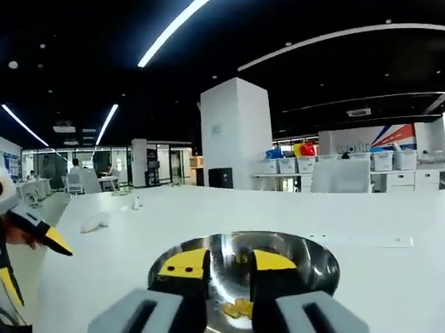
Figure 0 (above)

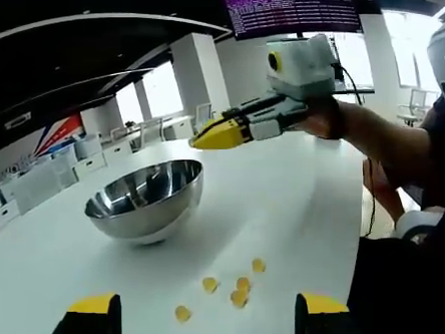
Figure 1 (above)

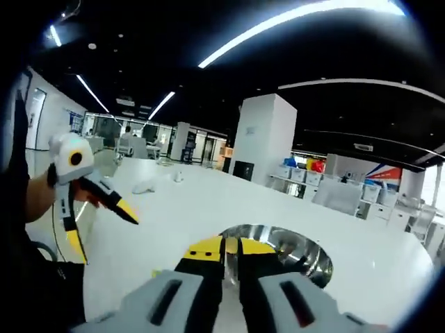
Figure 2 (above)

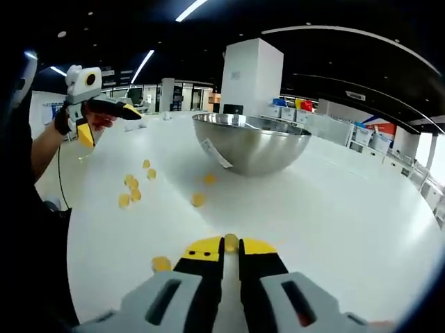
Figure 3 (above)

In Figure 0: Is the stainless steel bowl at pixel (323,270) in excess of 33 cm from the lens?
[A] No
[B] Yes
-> [A]
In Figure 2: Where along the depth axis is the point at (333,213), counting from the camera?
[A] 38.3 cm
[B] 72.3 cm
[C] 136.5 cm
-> [B]
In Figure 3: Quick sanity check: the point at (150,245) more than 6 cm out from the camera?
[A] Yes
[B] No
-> [A]
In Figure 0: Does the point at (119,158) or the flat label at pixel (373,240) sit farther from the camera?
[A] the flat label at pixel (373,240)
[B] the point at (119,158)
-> [B]
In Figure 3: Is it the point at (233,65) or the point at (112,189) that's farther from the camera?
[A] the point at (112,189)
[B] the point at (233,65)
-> [B]
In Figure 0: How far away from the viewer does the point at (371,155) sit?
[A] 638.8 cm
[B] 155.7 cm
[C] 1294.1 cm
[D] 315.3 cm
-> [B]
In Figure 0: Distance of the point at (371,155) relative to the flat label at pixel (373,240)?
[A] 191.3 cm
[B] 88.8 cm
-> [A]
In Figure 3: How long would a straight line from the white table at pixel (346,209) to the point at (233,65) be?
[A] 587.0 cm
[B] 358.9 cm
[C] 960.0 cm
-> [B]
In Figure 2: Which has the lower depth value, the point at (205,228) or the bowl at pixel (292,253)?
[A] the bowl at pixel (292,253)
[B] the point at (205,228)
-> [A]
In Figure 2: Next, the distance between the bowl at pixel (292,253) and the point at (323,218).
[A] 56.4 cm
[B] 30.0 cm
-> [A]
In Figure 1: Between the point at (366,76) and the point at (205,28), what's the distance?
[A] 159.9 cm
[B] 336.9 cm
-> [B]
